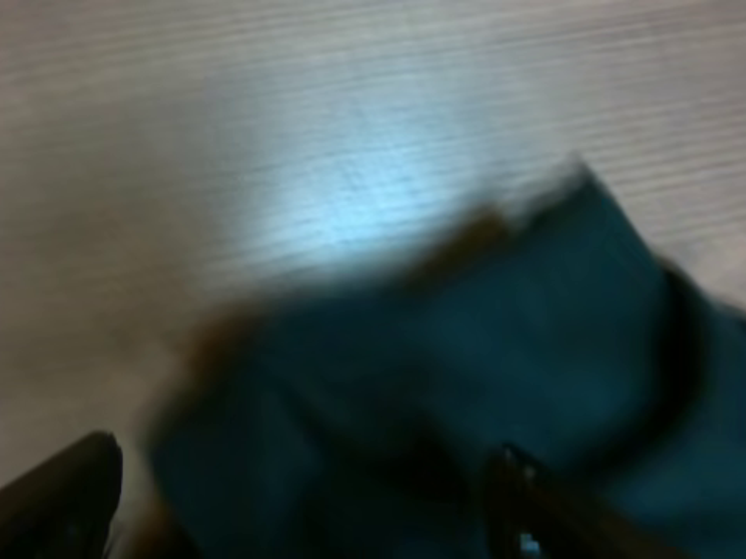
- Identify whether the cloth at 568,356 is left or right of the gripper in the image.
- The answer is right.
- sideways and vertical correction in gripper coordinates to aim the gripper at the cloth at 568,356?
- Go 9.6 cm right and 3.3 cm down.
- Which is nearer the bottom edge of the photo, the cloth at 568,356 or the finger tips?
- The finger tips are nearer the bottom of the photo than the cloth at 568,356.
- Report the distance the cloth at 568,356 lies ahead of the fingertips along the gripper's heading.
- About 8.2 cm, forward only.
